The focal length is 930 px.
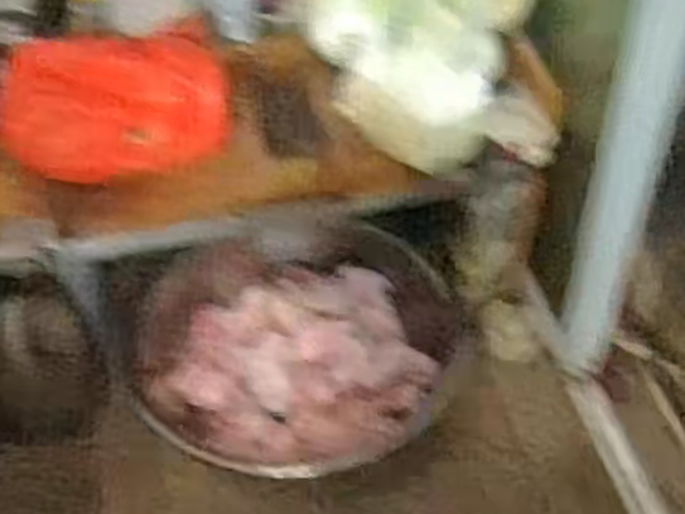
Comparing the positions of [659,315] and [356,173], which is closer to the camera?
[356,173]

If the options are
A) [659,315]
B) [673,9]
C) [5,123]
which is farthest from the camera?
[659,315]

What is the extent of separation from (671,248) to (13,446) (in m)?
1.183

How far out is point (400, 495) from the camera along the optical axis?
5.083 ft

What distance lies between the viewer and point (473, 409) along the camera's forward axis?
1.593 m

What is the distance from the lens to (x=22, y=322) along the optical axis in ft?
5.178

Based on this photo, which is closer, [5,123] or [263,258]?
[5,123]

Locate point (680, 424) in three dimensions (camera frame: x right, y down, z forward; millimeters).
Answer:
(632, 315, 1678)

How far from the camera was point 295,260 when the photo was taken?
1800mm

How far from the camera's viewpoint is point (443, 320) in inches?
70.08

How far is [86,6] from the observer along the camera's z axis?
5.798 feet

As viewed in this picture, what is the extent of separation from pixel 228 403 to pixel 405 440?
31.1 cm

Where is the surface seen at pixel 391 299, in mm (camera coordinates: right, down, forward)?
(96, 83, 1795)

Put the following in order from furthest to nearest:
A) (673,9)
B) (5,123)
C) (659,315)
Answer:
(659,315)
(5,123)
(673,9)

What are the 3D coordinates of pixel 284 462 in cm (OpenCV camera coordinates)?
(-9.5, 34.6, 159.0)

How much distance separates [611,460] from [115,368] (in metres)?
0.871

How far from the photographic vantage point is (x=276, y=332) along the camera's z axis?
1.689 metres

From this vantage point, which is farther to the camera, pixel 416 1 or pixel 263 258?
pixel 263 258

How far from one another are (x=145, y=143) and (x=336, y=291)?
0.479 m

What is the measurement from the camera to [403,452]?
157.6cm

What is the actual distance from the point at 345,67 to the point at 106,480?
0.786m

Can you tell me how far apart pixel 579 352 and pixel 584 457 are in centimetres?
18.9

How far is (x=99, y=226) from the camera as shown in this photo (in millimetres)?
1594
